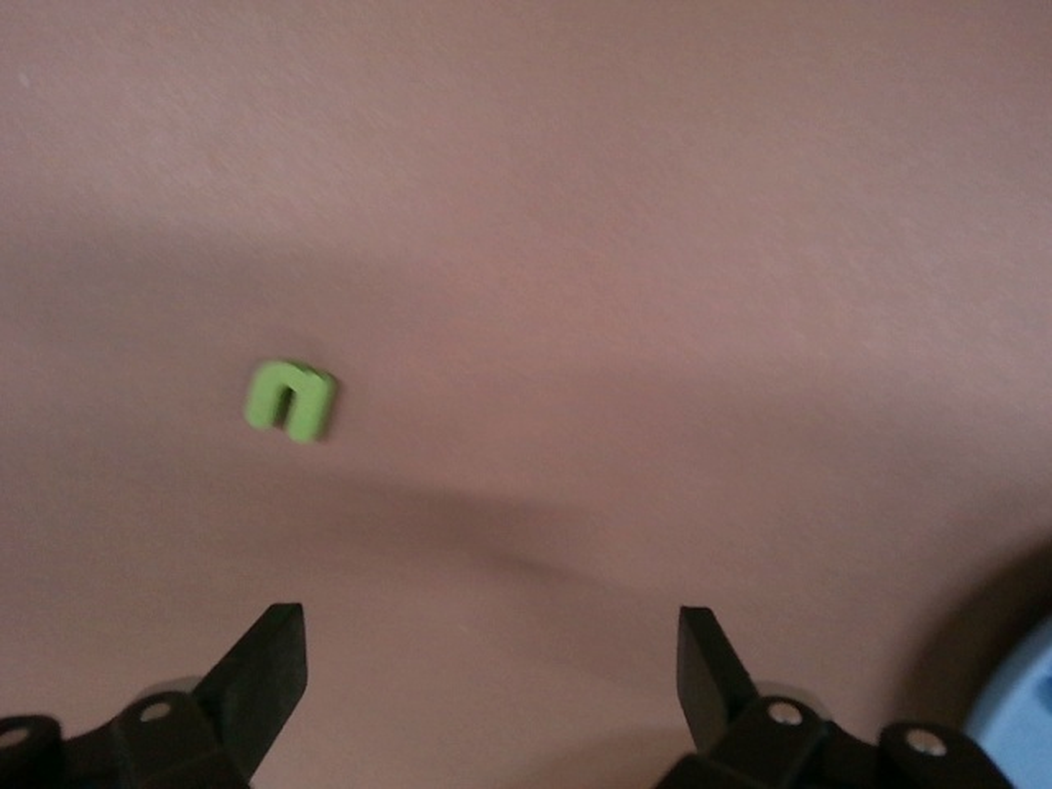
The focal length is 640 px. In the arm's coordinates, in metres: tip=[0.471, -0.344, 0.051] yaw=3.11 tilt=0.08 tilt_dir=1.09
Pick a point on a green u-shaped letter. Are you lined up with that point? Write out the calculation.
Green u-shaped letter: pixel (290, 393)
Where the gripper would land: (507, 552)
Error right in the picture ≈ -0.072 m
Error up in the picture ≈ 0.058 m
Picture right, in the arm's axes = (cos(yaw), sin(yaw)) = (cos(3.11), sin(3.11)) = (-1.000, 0.032)
Picture up, in the arm's axes = (-sin(yaw), cos(yaw)) = (-0.032, -1.000)
Move = error right · picture right + error up · picture up = -0.072 · (-1.000, 0.032) + 0.058 · (-0.032, -1.000) = (0.070, -0.060) m
Goal = tip + move = (0.471, -0.344) + (0.070, -0.060) = (0.541, -0.404) m
Distance to move = √(0.070² + (-0.060)²) = 0.092 m
Lined up (within 0.02 m)? 0.092 ≥ 0.02, so no
